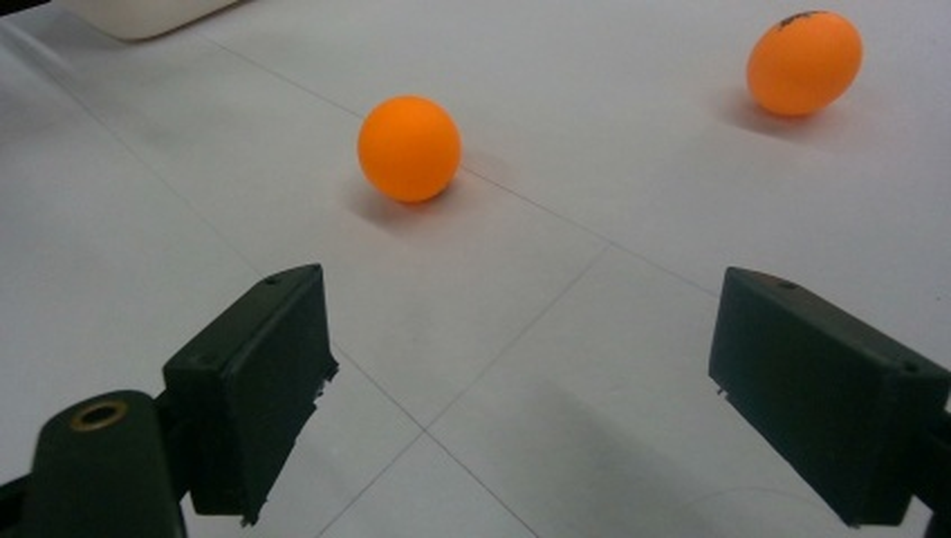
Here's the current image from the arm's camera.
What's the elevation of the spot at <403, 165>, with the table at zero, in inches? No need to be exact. around 1 inch
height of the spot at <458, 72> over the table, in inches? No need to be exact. around 0 inches
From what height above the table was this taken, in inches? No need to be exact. around 5 inches
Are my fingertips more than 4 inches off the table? no
